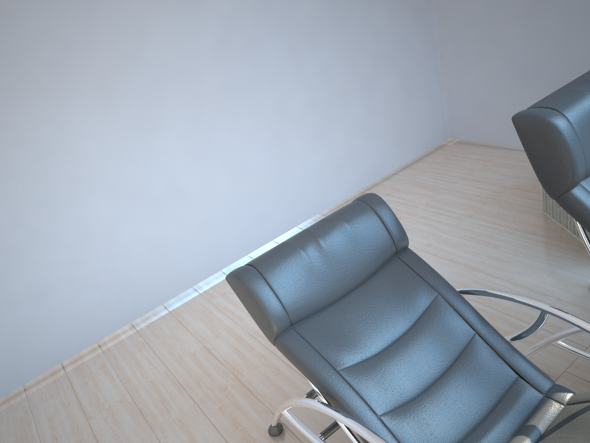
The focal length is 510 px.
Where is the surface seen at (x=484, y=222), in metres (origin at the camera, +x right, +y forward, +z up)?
(1.32, 3.56, -0.01)

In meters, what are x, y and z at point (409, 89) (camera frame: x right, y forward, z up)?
(1.02, 4.54, 1.18)

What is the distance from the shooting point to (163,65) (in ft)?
10.7

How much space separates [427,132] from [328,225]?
3069 mm

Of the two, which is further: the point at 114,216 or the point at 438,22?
the point at 438,22

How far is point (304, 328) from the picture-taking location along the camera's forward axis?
190 cm

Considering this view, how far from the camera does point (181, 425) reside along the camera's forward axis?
261 cm

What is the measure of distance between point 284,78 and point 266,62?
0.19 m

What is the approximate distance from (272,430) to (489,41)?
3483 millimetres

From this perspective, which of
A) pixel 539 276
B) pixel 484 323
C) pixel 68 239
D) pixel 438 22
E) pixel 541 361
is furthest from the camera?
pixel 438 22

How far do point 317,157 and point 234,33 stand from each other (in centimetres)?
117

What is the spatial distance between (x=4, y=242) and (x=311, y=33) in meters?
2.53

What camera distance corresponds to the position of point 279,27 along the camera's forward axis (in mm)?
3669

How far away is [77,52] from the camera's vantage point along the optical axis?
2960 millimetres

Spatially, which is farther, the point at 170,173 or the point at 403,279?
the point at 170,173

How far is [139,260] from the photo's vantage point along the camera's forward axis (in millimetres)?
3466

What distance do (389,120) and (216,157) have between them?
5.55ft

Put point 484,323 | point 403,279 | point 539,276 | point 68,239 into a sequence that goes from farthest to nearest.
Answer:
point 68,239
point 539,276
point 403,279
point 484,323

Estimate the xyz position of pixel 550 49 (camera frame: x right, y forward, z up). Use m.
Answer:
(1.91, 3.81, 1.28)

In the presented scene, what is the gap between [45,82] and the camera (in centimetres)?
290

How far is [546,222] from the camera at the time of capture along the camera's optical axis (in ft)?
11.0

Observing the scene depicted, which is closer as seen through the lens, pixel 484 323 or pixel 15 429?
pixel 484 323

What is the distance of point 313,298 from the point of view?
1944 mm
